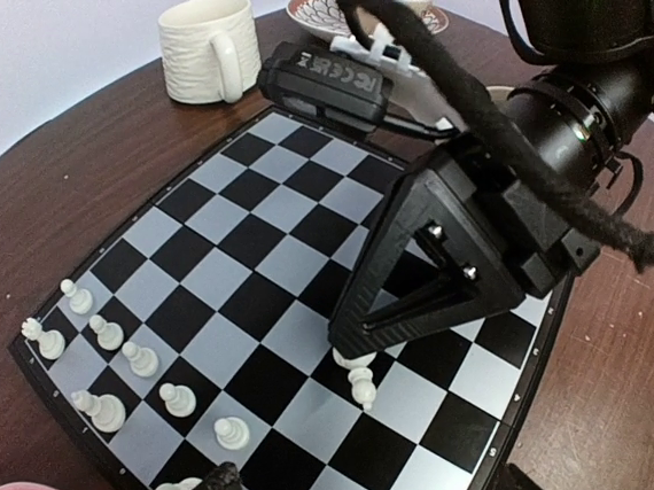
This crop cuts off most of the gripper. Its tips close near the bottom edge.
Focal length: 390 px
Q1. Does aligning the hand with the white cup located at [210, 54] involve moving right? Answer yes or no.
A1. no

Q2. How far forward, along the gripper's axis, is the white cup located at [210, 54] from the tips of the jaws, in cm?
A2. Approx. 27.3 cm.

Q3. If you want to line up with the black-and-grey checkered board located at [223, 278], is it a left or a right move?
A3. That's left.

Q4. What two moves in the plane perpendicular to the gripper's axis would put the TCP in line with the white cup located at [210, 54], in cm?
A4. The in-plane displacement from the gripper axis to the white cup located at [210, 54] amounts to 14.0 cm to the left and 15.7 cm up.

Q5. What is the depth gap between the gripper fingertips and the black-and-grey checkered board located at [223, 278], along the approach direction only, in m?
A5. The black-and-grey checkered board located at [223, 278] is 0.131 m ahead.

